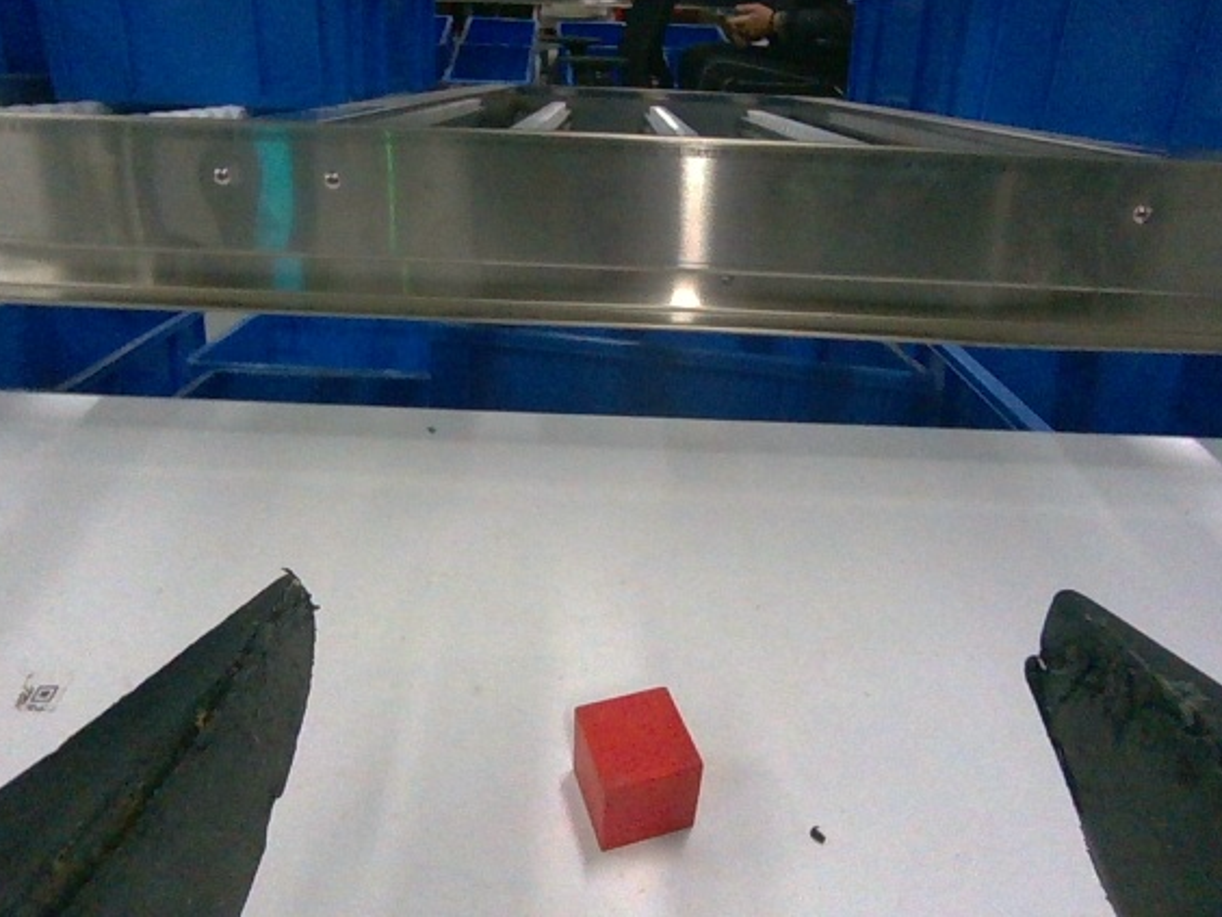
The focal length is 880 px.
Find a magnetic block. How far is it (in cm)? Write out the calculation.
Position in the image: (640, 766)
Endpoints: (619, 697), (656, 835)
Apparent span = √((656 - 619)² + (835 - 697)²) = 143 px
Actual span ≈ 4.7 cm
Distance = focal length · actual span / apparent span = 880 · 4.7 / 143 = 28.9 cm
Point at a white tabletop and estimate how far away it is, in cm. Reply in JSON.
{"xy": [534, 525], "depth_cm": 45.1}
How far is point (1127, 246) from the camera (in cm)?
45.4
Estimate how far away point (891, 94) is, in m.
1.055
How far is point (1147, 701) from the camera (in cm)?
8.2
